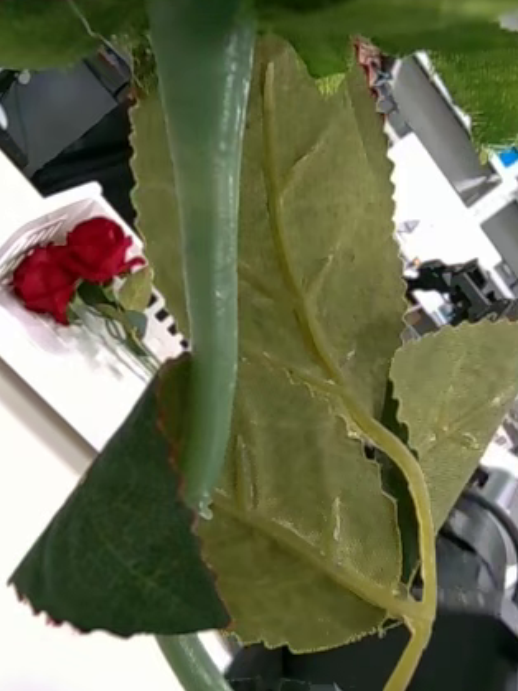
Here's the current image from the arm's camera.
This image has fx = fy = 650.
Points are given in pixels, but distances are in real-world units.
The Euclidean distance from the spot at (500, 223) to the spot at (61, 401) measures 522.8 centimetres.
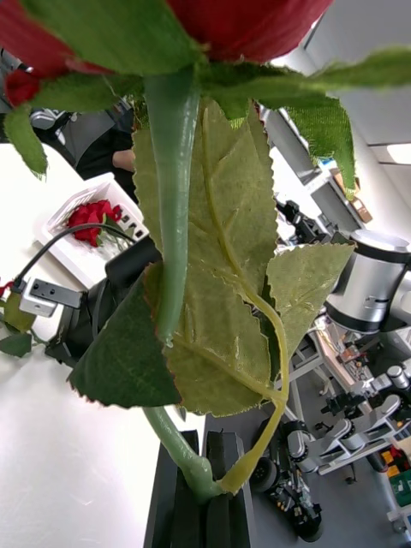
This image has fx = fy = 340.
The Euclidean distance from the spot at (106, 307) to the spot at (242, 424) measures 235.7 centimetres.
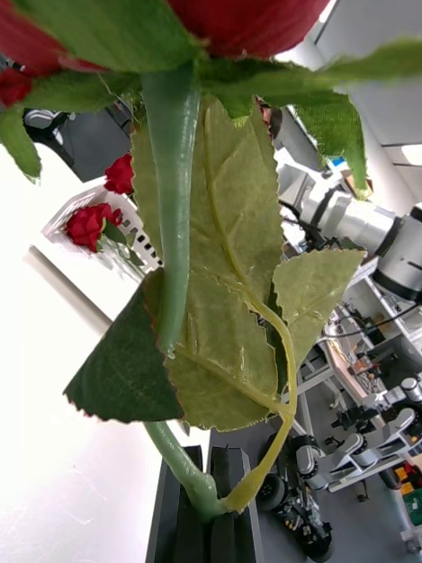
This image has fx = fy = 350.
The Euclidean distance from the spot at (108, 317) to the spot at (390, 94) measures 506.8 centimetres.
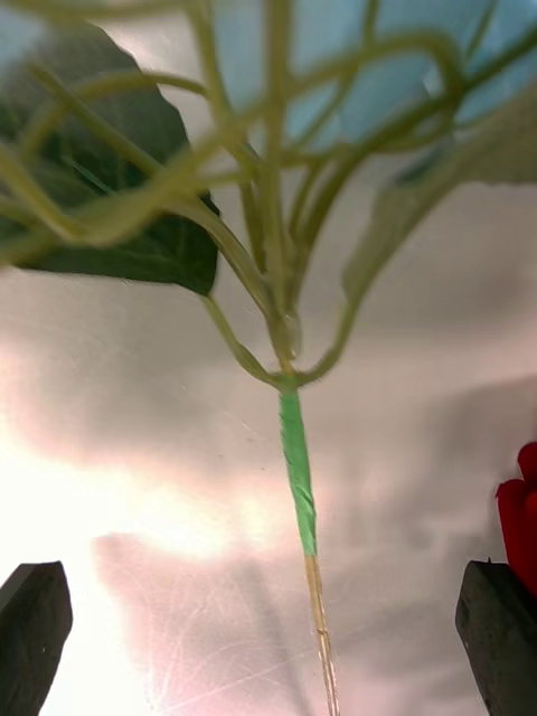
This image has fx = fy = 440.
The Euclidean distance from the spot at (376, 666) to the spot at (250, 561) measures 5.6 centimetres.
